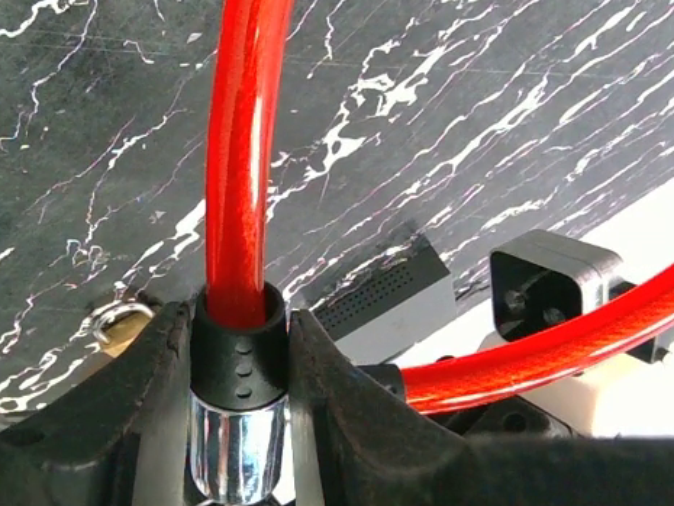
spatial distance the surface at 174,350 to the surface at 210,2: 10.9 cm
direct distance the surface at 345,464–the surface at 394,424: 2.0 cm
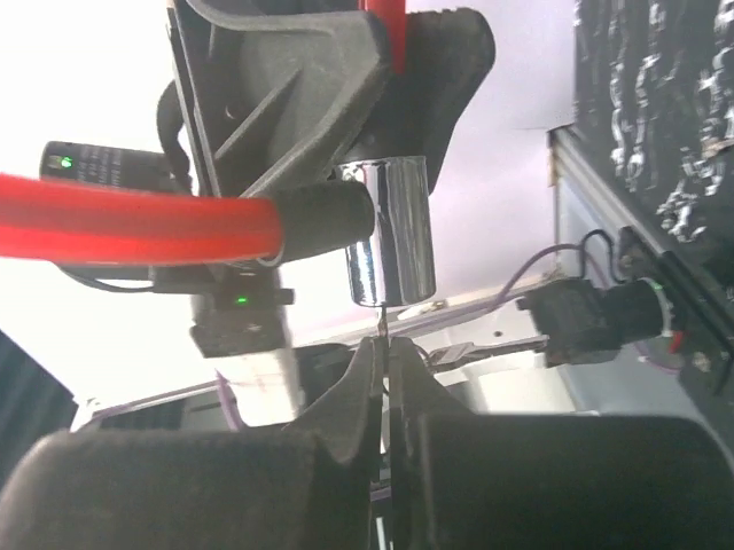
spatial distance the surface at 326,274 to the surface at 450,241: 21.2 cm
direct distance the surface at 266,317–the surface at 0,352: 291.5 cm
